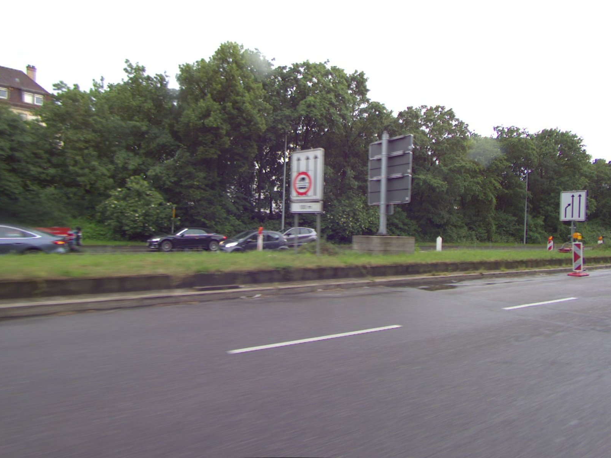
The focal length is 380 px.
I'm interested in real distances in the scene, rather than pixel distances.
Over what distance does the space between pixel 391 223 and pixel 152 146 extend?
80.5ft

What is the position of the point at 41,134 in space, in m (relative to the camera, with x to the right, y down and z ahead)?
(-20.01, -6.87, 27.64)

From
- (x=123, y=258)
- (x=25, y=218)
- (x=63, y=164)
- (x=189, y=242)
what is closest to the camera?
(x=123, y=258)

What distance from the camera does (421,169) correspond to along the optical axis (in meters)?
40.5

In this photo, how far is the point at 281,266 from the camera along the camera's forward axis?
9.83 m

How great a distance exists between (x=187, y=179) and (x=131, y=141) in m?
5.75

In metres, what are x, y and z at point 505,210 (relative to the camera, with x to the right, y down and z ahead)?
(29.16, -2.56, 56.45)

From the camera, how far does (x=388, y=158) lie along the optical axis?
1500 cm

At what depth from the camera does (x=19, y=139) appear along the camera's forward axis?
2415 cm

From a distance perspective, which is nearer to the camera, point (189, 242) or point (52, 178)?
point (189, 242)

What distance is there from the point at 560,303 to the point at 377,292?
12.7 ft

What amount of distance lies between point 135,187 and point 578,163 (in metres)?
60.2

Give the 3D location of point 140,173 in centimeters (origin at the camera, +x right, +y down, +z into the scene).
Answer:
(-1216, -394, 2724)

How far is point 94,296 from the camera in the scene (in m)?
7.26

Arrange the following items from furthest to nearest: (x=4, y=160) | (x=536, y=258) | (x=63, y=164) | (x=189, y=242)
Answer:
(x=63, y=164)
(x=4, y=160)
(x=189, y=242)
(x=536, y=258)

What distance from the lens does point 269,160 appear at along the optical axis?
140ft

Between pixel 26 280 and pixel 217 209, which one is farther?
pixel 217 209

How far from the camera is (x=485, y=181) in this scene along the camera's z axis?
4719cm

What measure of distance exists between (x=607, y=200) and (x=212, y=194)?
225 feet

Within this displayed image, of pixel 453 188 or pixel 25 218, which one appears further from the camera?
pixel 453 188

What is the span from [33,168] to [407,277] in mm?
26539

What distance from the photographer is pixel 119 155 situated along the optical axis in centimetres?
2768

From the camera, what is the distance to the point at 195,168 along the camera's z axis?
1160 inches
